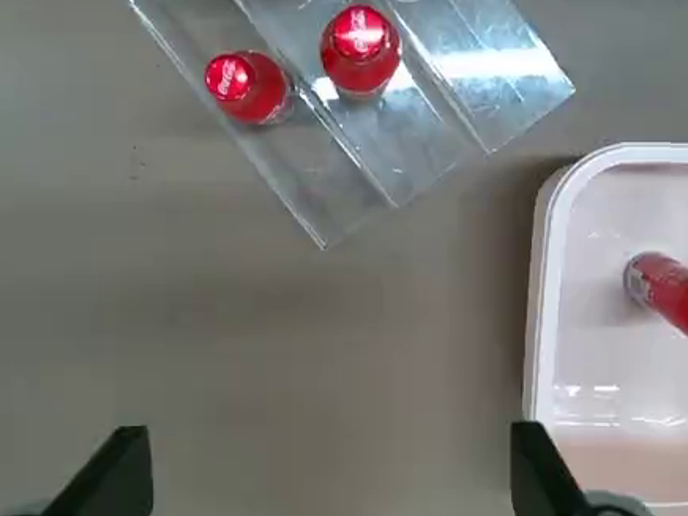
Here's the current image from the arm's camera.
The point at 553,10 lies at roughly 53.9 cm from the camera.
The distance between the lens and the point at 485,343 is 61.3 cm.
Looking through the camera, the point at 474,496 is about 64.9 cm away.
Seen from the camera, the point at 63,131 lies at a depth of 58.6 cm.
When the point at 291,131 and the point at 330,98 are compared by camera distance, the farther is the point at 291,131.
